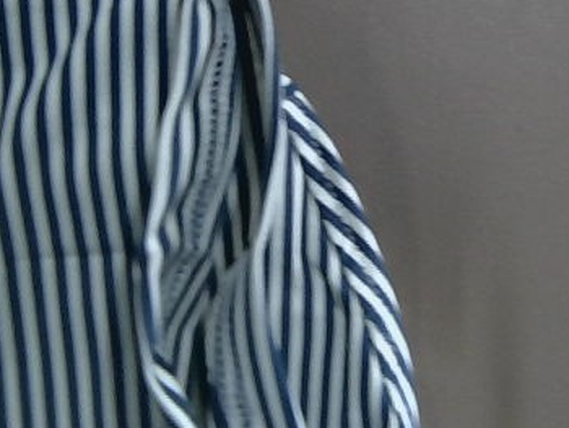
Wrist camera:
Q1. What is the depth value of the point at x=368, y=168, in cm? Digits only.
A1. 20.9

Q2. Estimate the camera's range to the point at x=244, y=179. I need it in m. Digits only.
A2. 0.205

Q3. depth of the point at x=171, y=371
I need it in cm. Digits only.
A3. 20.4

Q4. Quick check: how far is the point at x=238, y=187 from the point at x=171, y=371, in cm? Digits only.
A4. 5.1

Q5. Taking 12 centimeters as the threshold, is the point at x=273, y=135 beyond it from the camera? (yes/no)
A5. Yes

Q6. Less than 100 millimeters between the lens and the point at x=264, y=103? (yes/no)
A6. No

